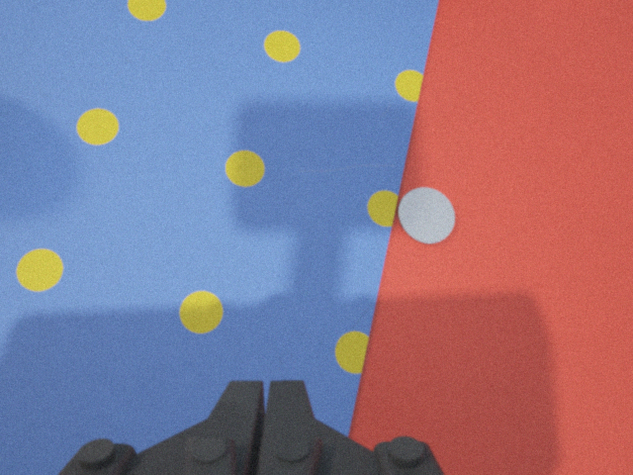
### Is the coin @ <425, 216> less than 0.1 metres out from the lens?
No.

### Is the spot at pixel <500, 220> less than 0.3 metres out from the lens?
Yes.

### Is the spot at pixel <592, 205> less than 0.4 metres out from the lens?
Yes.

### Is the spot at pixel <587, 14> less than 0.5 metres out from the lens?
Yes.

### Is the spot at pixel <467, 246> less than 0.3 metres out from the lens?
Yes.

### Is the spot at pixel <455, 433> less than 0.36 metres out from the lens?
Yes.

